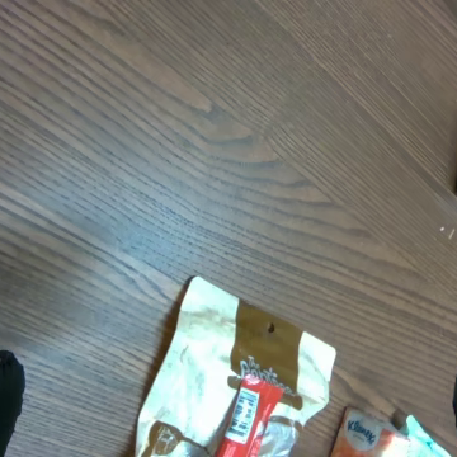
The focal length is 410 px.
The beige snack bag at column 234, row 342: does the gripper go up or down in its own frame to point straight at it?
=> down
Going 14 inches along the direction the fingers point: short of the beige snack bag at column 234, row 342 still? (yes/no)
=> no
